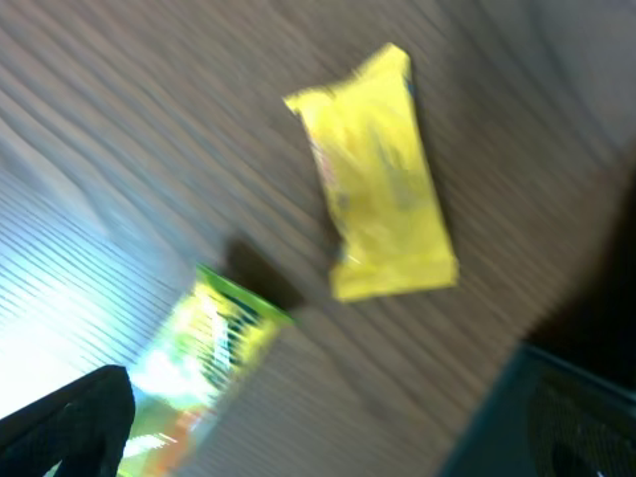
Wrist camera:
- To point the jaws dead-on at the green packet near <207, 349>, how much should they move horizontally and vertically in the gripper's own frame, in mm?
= left: 54 and down: 61
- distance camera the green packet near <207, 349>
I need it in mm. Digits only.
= 198
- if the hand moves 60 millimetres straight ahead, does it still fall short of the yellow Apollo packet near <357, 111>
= Yes.
